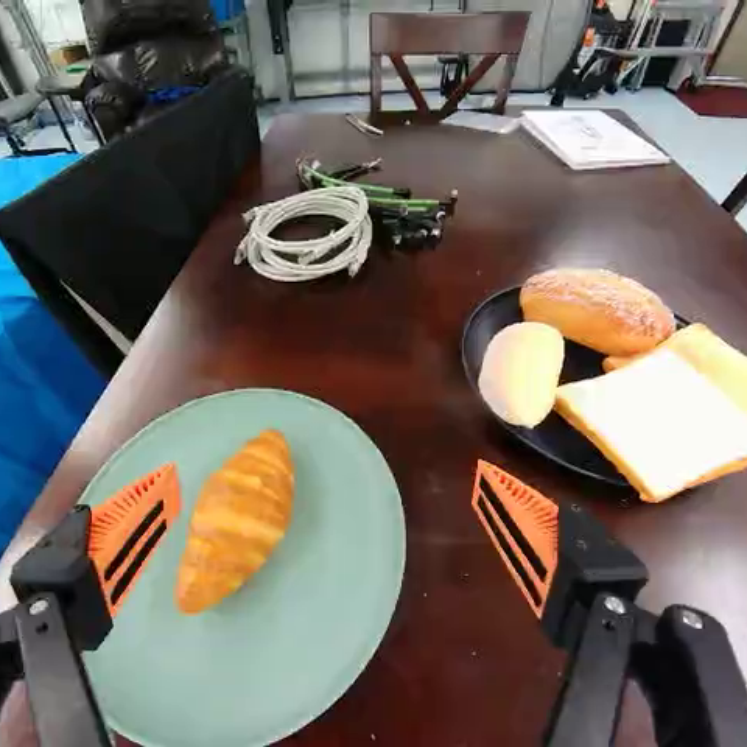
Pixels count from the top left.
Question: Next: the wooden chair at pixel (445, 47) or the black plate at pixel (476, 330), which is closer to the camera? Use a full sentence.
Answer: The wooden chair at pixel (445, 47) and the black plate at pixel (476, 330) differ in depth, and the closer of them is the black plate.

Question: Which one's nearer, the croissant at pixel (237, 522) or the flat white booklet at pixel (590, 136)? Use a full sentence.
Answer: Weighing the croissant at pixel (237, 522) against the flat white booklet at pixel (590, 136) for camera distance, the nearer is the croissant.

Question: I need the width of the browned oblong bun at pixel (596, 308). Use a full sentence.
Answer: Side to side, the width of the browned oblong bun at pixel (596, 308) is about 7.3 cm.

Question: What's the distance to the dark wooden table at pixel (422, 366) from the camera position? Use a full sentence.
Answer: The dark wooden table at pixel (422, 366) sits 38.9 cm from the camera.

Question: Who is nearer to the camera, the pale green plate at pixel (349, 624) or the pale roll at pixel (520, 375)? Use a full sentence.
Answer: In this photo, of the pale green plate at pixel (349, 624) and the pale roll at pixel (520, 375), the one closer to the camera is the pale green plate.

Question: what length is the croissant at pixel (237, 522)
Use a full sentence.
Answer: The actual length of the croissant at pixel (237, 522) is close to 13.1 cm.

